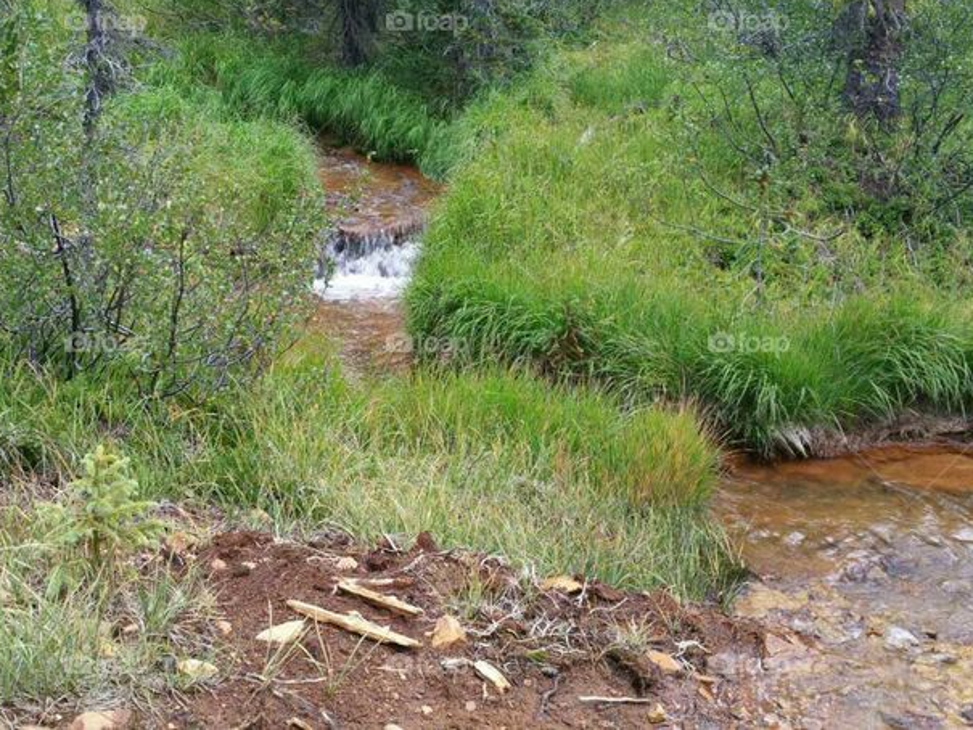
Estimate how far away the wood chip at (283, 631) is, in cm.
343.6
